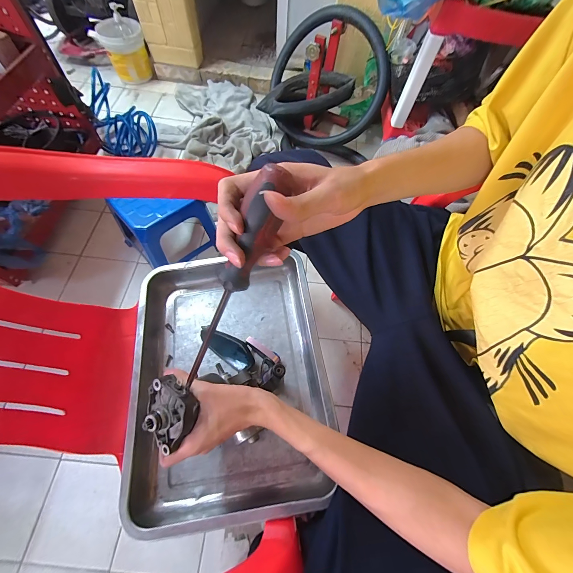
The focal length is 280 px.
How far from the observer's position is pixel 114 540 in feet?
2.18

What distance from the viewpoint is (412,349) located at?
39.0cm

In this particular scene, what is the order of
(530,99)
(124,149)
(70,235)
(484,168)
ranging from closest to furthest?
(530,99)
(484,168)
(70,235)
(124,149)

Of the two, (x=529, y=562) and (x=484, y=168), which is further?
(x=484, y=168)

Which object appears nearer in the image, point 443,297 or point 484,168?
point 484,168

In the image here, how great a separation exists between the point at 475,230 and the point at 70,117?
4.800 ft

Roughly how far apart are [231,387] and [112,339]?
0.29m

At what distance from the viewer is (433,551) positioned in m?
0.24

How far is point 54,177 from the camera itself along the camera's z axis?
0.37m

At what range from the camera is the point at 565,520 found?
19.5cm

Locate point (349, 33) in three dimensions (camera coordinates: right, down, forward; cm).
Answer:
(28.1, -112.7, 122.8)

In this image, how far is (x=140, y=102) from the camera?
4.694 ft

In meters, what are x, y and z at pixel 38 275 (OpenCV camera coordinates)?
(-0.855, -0.037, 0.949)

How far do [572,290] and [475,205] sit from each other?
160 mm

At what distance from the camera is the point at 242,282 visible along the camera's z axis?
0.736 feet

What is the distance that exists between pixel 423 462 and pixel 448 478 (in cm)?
2.6

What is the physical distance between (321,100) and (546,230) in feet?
3.85

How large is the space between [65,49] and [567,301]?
2414 mm

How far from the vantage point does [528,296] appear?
256 millimetres

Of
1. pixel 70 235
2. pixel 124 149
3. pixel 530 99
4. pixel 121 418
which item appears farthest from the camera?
pixel 124 149

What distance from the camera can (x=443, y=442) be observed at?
31.8 cm

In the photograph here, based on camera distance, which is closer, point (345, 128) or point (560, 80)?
point (560, 80)

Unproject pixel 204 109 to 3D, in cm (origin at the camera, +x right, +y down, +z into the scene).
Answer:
(-41.3, -88.6, 138.1)
